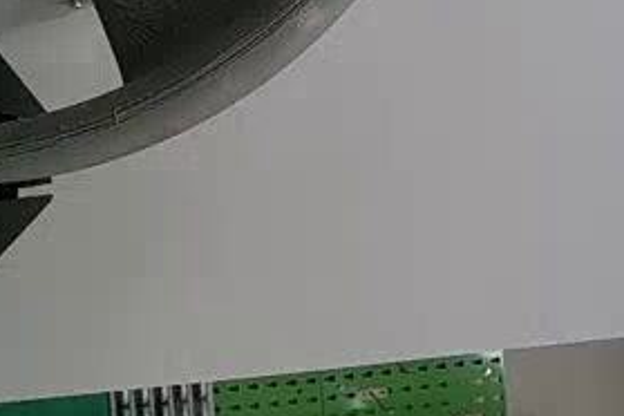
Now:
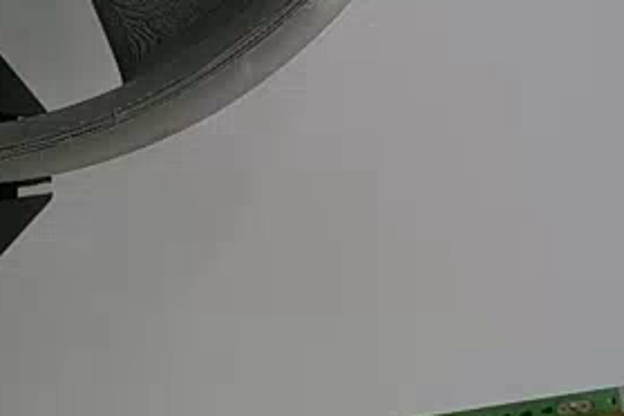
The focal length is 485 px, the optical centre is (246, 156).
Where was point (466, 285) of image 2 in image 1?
[311, 292]
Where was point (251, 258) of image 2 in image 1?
[169, 264]
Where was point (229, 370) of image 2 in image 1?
[147, 340]
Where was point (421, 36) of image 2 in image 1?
[294, 126]
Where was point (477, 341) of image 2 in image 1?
[316, 331]
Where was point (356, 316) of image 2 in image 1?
[236, 308]
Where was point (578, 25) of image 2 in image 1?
[396, 127]
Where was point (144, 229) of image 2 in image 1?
[97, 238]
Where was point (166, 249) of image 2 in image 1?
[111, 253]
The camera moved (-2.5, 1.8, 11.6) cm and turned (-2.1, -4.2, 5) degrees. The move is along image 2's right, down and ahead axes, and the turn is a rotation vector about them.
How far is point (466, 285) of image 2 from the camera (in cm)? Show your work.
Match in image 1: (311, 292)
Lens distortion: small
Without the rotation = (311, 292) rotated by (2.1, 4.2, -5) degrees = (358, 267)
Disparity in x = 358 − 466 = -108 px
Pixels from centre = 358 − 246 = 112 px
Depth = (focal length × move right − pixels from centre × move ahead) ÷ disparity = (485 × (-2.5) − 112 × 11.6) ÷ (-108) = (-1212.5 − 1299.2) ÷ (-108) = -2511.7 ÷ (-108) = 23.3 cm
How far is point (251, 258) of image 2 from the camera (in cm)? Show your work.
Match in image 1: (169, 264)
Lens distortion: small
Without the rotation = (169, 264) rotated by (2.1, 4.2, -5) degrees = (214, 249)
Disparity in x = 214 − 251 = -37 px
Pixels from centre = 214 − 246 = -32 px
Depth = (focal length × move right − pixels from centre × move ahead) ÷ disparity = (485 × (-2.5) − (-32) × 11.6) ÷ (-37) = (-1212.5 − (-371.2)) ÷ (-37) = -841.3 ÷ (-37) = 22.7 cm
